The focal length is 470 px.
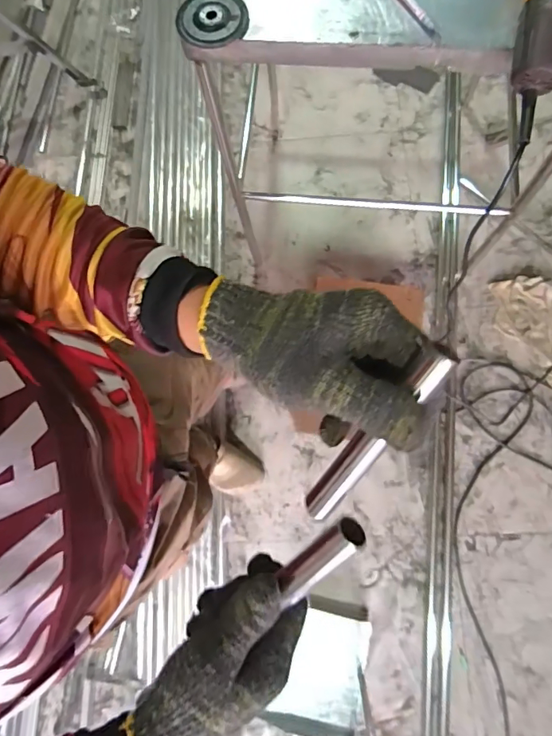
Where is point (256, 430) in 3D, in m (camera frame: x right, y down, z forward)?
(-0.050, 0.158, 1.326)

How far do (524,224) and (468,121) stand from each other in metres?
0.376

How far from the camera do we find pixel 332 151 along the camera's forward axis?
1391 millimetres

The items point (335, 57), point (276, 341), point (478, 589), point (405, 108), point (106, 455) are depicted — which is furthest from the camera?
point (405, 108)

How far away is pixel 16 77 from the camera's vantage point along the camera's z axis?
1.397 meters

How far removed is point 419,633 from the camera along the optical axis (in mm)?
1242

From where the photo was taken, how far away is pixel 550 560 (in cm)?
122.5

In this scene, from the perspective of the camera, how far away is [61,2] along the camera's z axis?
148.6cm

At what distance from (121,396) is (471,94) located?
1.452 m

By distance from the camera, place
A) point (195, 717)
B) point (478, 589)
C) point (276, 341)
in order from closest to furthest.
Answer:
point (276, 341) < point (195, 717) < point (478, 589)

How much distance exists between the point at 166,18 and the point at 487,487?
1.763 m

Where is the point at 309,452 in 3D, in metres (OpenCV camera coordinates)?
(0.092, 0.212, 1.304)

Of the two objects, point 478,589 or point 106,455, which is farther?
point 478,589

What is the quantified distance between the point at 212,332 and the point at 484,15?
56.4cm

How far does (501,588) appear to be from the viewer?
1226 mm

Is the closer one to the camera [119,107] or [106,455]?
[106,455]

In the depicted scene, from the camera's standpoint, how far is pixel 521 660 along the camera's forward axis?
3.921 ft

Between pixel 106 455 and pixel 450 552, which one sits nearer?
pixel 106 455

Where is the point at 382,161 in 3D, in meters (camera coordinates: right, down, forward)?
(0.332, -0.644, 1.363)

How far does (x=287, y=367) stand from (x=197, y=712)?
0.229m

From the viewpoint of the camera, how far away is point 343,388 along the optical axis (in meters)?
0.249

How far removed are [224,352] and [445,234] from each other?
1.232 metres

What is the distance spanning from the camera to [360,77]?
140.0 centimetres
